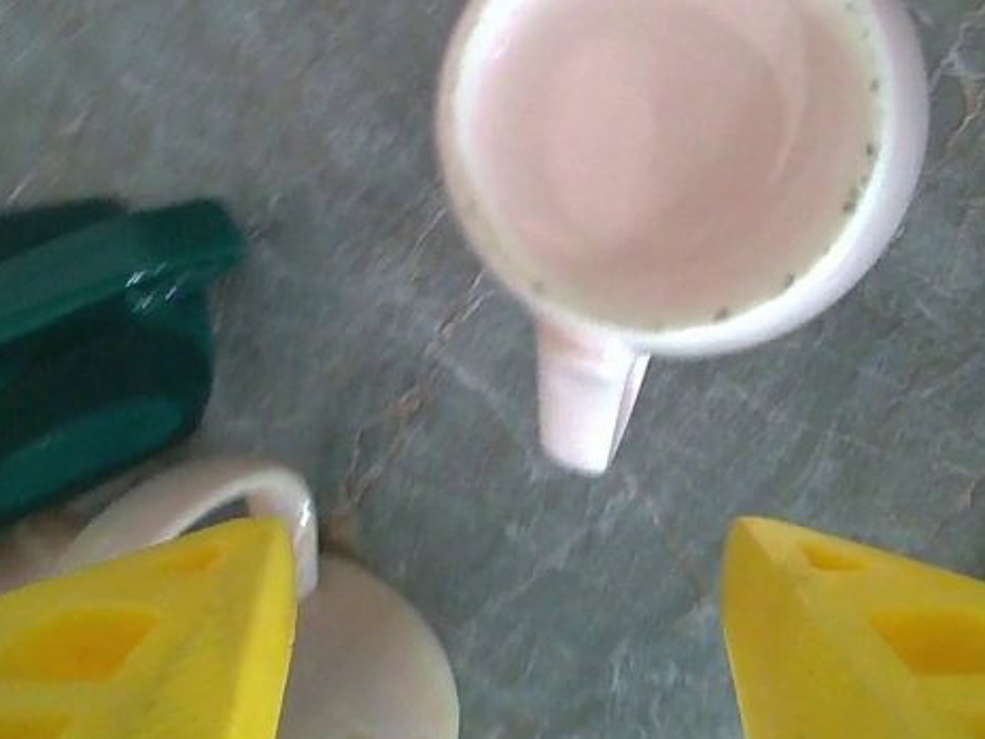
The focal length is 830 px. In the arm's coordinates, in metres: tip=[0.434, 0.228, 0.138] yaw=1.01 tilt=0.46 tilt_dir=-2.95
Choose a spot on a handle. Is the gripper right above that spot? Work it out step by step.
Handle: at (584, 393)
Spot straight below the gripper: (588, 445)
Gap right in the image ≈ 0.000 m
Gap up in the image ≈ 0.011 m
Image right, in the arm's axes = (cos(yaw), sin(yaw)) = (cos(1.01), sin(1.01)) = (0.532, 0.847)
Image up, in the arm's axes = (-sin(yaw), cos(yaw)) = (-0.847, 0.532)
Move = gap right × image right + gap up × image up = 0.000 × (0.532, 0.847) + 0.011 × (-0.847, 0.532) = (-0.009, 0.006) m
Goal = tip + move = (0.434, 0.228) + (-0.009, 0.006) = (0.425, 0.234) m
Length of the move = √((-0.009)² + 0.006²) = 0.011 m
Lined up (within 0.02 m)? 0.011 < 0.02, so yes
